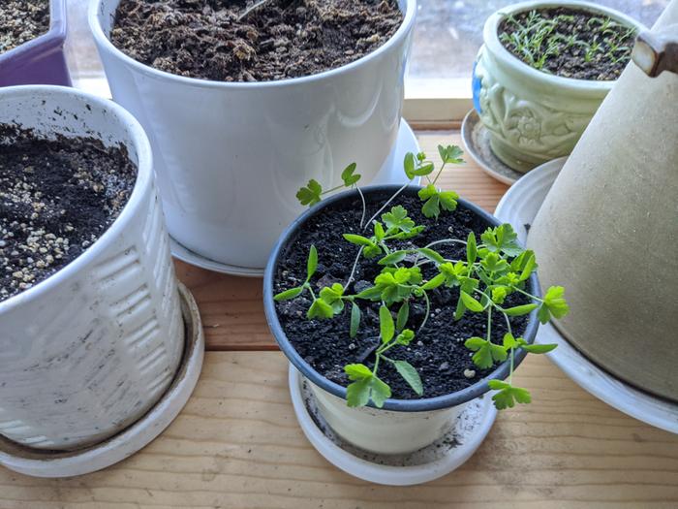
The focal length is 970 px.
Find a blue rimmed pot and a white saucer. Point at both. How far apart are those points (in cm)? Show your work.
Blue rimmed pot: at (395, 412), depth ≈ 46.3 cm
White saucer: at (381, 177), depth ≈ 60.3 cm
Gap across the image ≈ 12.2 cm
Depth gap = 60.3 - 46.3 = 14.0 cm
Straight-line distance = √(gap across the image² + depth gap²) = √(12.2² + 14.0²) = 18.6 cm
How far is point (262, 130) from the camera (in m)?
0.51
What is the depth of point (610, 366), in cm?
50.9
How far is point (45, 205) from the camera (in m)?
0.49
